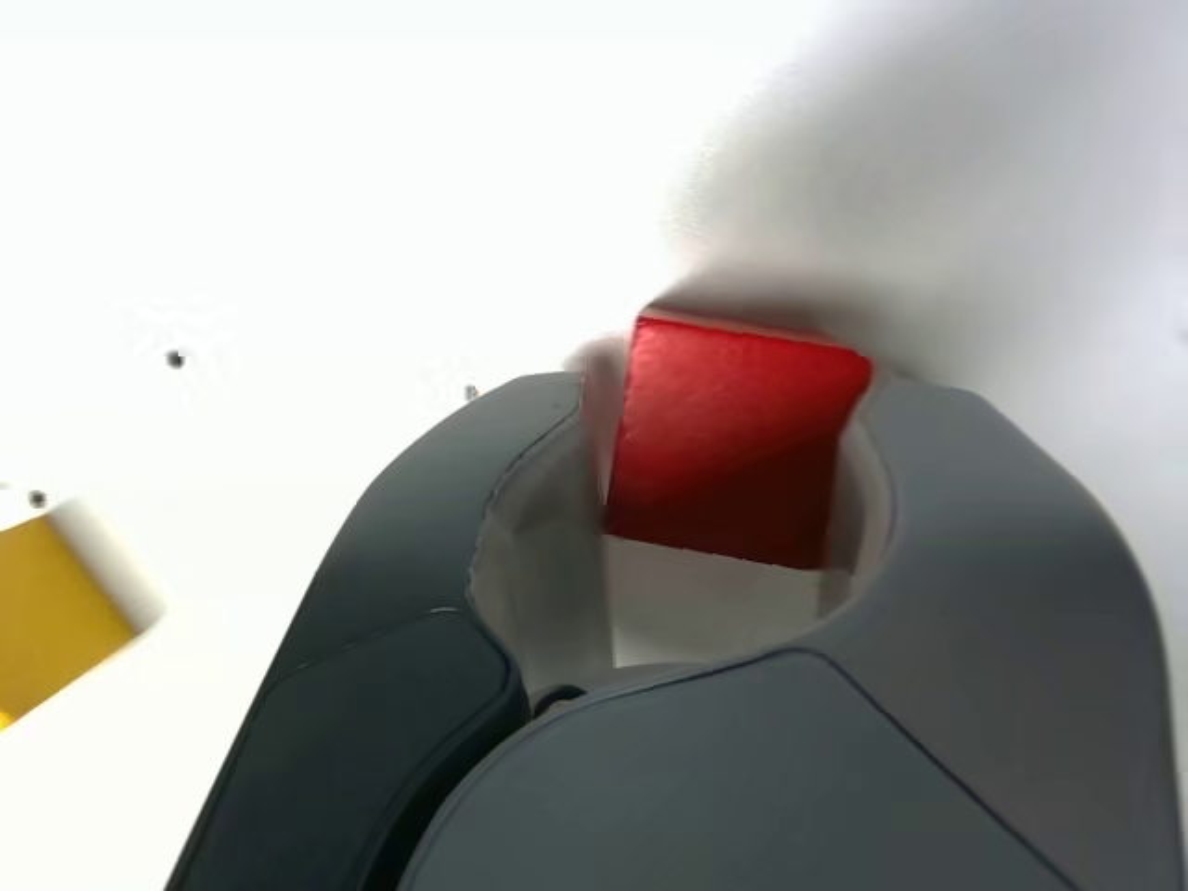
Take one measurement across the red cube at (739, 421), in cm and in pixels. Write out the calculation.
Actual size ≈ 3.8 cm
Opposite edges: (716, 553), (756, 330)
Size in pixels = sqrt((756 - 716)^2 + (553 - 330)^2) = 227 px
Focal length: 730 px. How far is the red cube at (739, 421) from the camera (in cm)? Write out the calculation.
Distance from the camera = focal length * actual size / size in pixels = 730 * 3.8 / 227 = 12.2 cm
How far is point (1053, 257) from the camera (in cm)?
14.7
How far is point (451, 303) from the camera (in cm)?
16.4
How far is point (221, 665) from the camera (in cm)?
19.4
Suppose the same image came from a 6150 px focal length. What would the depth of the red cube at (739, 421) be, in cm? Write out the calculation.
Distance from the camera = focal length * actual size / size in pixels = 6150 * 3.8 / 227 = 103.0 cm
